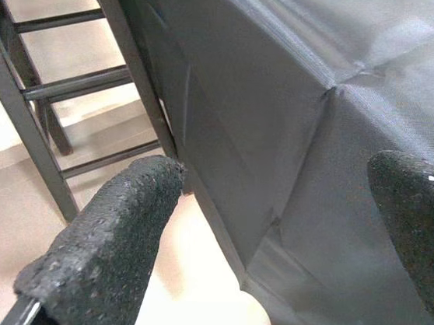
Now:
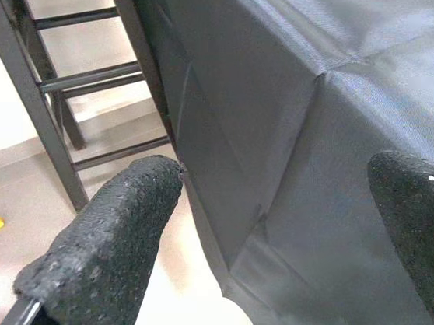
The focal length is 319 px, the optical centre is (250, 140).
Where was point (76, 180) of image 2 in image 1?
[64, 188]
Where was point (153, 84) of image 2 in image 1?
[143, 86]
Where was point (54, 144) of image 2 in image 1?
[39, 150]
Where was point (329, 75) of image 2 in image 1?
[339, 89]
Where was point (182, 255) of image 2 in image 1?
[176, 260]
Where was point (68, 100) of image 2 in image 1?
[52, 105]
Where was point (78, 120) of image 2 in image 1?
[64, 124]
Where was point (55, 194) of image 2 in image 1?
[43, 202]
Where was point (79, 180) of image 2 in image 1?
[68, 188]
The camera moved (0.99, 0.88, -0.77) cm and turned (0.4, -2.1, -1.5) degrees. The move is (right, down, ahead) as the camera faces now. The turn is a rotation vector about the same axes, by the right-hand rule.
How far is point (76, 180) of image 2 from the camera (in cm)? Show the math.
Match in image 1: (64, 188)
Lens distortion: small
With the camera's turn undone = (64, 188) rotated by (-0.4, 2.1, 1.5) degrees = (78, 185)
Disparity in y = 185 - 180 = 5 px, too small to triangulate
Depth by eye ≈ 71.2 cm
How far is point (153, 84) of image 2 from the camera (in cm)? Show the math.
Match in image 1: (143, 86)
Lens distortion: small
With the camera's turn undone = (143, 86) rotated by (-0.4, 2.1, 1.5) degrees = (157, 86)
Disparity in x = 157 - 153 = 4 px, too small to triangulate
Depth by eye ≈ 59.0 cm
